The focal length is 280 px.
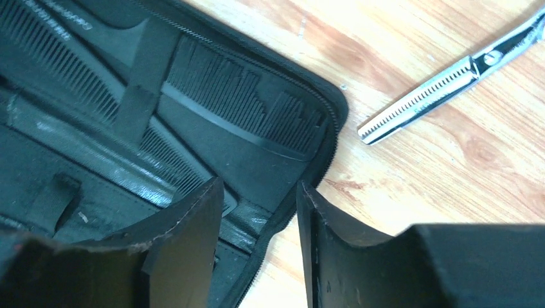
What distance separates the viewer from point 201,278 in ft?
0.343

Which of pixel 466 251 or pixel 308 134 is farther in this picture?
pixel 308 134

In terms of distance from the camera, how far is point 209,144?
0.163 m

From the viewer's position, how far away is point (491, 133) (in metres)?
0.147

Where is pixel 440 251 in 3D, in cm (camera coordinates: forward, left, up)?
(3.2, -2.0, -1.2)

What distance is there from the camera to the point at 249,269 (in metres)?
0.189

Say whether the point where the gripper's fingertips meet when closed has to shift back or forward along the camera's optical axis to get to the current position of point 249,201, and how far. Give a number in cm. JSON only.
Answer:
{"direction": "forward", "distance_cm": 2.0}

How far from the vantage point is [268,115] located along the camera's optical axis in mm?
154

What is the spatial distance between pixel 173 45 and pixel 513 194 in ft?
0.682

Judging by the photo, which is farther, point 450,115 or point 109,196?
point 109,196

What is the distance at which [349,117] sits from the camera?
6.07 inches

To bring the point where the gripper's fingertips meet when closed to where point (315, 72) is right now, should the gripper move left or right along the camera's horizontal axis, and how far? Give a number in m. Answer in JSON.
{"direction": "right", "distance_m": 0.031}

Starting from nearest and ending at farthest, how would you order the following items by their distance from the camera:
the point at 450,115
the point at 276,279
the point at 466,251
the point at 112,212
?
the point at 466,251, the point at 450,115, the point at 112,212, the point at 276,279

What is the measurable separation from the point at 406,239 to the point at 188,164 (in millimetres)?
147

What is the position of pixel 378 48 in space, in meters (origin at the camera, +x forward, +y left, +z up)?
(0.140, -0.056, 0.053)

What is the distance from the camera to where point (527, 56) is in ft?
0.435

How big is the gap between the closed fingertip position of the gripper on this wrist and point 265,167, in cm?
1.8

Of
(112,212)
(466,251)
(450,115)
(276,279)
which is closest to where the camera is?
(466,251)

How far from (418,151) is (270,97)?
8.9cm

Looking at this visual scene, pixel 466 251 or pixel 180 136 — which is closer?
pixel 466 251

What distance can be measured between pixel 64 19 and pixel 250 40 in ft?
0.339

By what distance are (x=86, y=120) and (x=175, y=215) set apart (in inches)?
4.39

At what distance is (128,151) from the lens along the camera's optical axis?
168 mm

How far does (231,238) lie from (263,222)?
0.026 meters

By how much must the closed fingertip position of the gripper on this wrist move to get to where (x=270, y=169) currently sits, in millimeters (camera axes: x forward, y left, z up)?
(15, -7, 8)

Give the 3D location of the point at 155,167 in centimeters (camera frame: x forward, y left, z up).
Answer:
(17.0, 7.0, -1.0)

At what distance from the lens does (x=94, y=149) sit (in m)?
0.168
